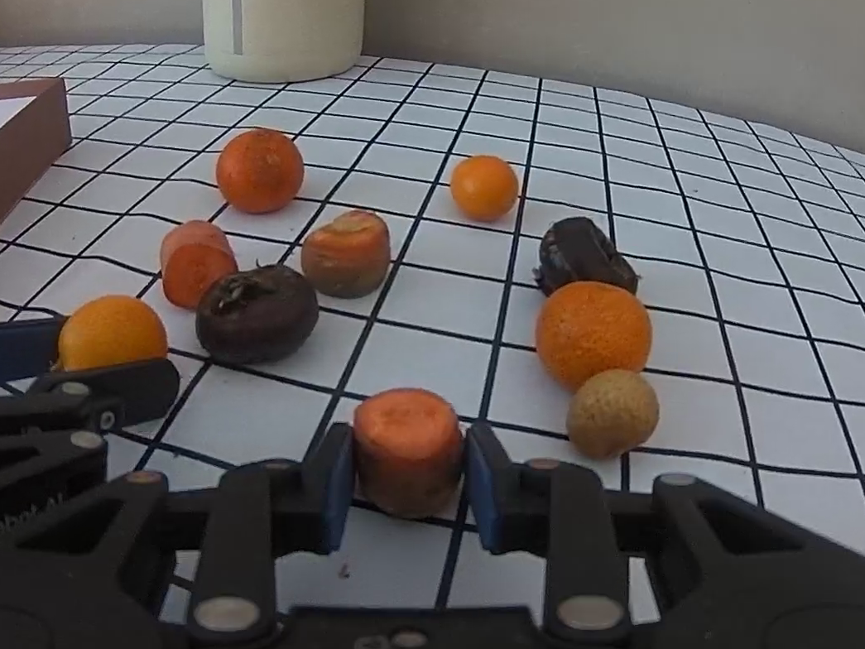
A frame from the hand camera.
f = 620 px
Measured across, the dark fruit at (258, 314) comes to 1.6 in.
A string stretched from the orange at (593, 329) to the dark fruit at (258, 314) would measure 4.2 in.
The camera is separated from the orange at (593, 329) by 7.3 in.
